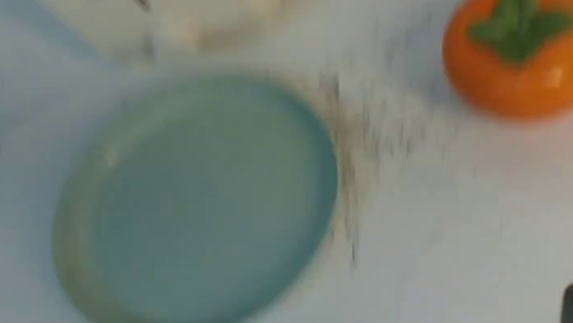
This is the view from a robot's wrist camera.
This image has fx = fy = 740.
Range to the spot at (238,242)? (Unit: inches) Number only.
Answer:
17.1
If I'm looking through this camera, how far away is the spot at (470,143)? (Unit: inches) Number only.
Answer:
17.1
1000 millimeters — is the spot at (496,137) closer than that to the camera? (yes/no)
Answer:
yes
